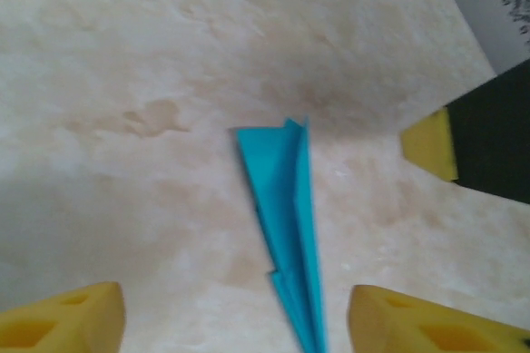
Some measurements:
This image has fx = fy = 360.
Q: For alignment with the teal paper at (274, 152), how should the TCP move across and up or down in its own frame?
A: Right: 1.1 in, down: 1.3 in.
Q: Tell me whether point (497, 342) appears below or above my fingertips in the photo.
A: Below.
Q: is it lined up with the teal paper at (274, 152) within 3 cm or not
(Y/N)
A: N.
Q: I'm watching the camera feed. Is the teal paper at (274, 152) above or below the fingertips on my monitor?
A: Above.
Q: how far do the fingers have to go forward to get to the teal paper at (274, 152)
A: About 7.1 in.
